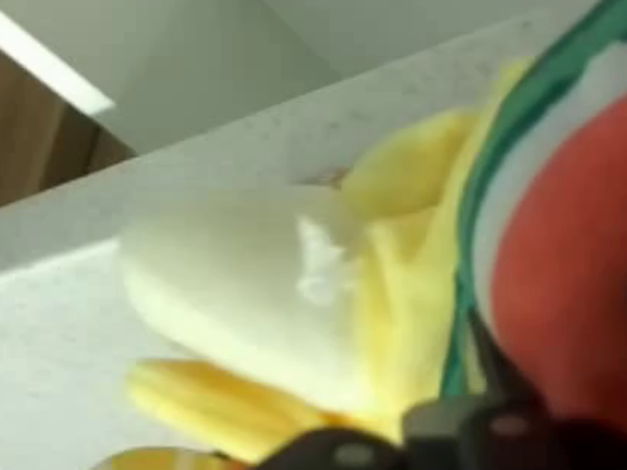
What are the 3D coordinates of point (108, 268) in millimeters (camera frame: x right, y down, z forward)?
(-58, 9, 315)

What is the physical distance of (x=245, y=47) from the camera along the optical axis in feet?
1.366

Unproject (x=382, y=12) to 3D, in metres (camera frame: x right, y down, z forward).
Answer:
(0.027, -0.085, 0.425)

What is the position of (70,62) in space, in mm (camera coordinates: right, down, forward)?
(-76, -54, 347)

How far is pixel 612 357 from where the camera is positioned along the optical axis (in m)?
0.141

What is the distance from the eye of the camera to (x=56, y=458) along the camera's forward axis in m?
0.449

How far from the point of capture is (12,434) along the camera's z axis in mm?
435

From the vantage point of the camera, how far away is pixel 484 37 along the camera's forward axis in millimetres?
256

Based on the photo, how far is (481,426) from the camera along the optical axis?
127 millimetres

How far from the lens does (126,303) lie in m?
0.330

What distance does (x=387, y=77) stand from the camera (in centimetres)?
27.0

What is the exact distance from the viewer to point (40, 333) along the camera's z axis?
0.357 m

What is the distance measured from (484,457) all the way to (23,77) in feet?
1.194
